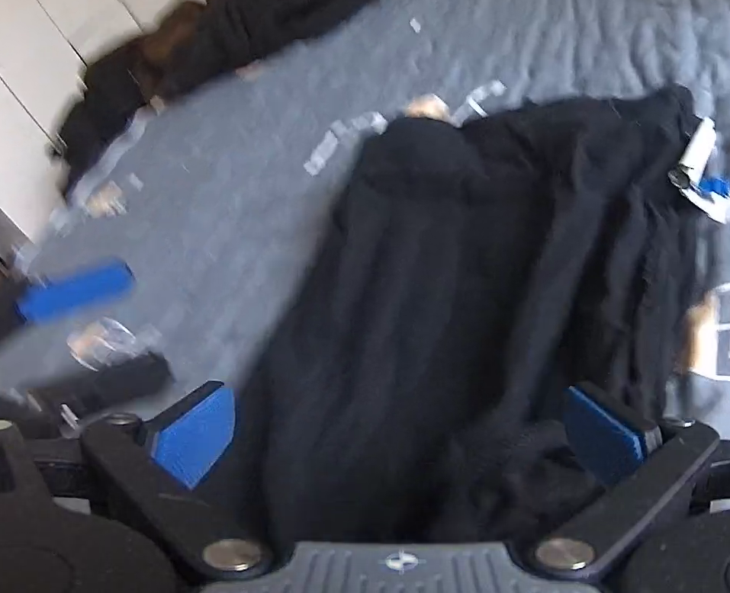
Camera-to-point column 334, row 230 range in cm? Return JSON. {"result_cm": 41.7}
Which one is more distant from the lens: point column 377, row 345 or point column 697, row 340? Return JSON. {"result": "point column 377, row 345"}
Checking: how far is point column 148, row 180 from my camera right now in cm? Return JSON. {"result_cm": 79.5}
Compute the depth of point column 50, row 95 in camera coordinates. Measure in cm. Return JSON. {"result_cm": 210.3}
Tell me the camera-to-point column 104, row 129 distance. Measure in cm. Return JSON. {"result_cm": 139.2}
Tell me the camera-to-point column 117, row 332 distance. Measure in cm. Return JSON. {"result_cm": 54.0}
